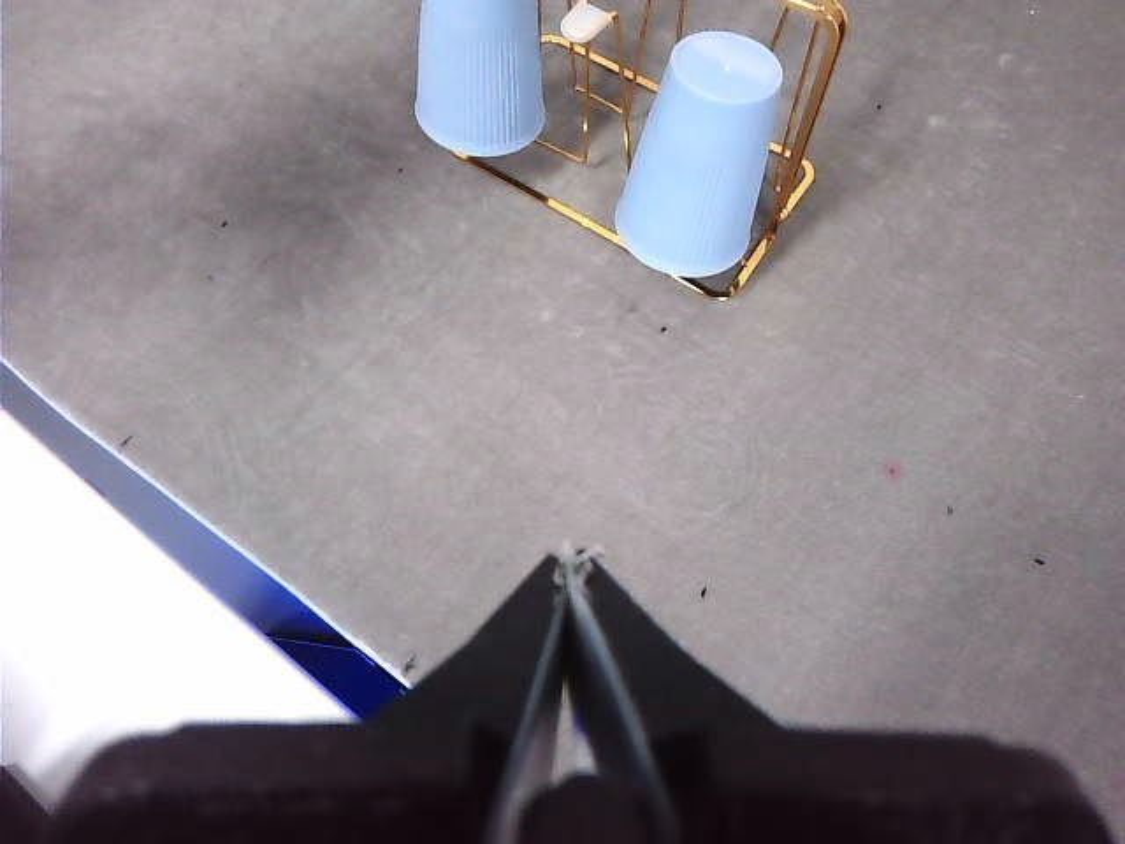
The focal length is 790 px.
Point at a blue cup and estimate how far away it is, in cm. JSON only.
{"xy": [693, 185], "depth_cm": 40.0}
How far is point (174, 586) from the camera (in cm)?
43.6
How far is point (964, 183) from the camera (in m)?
0.534
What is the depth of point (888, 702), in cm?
41.0
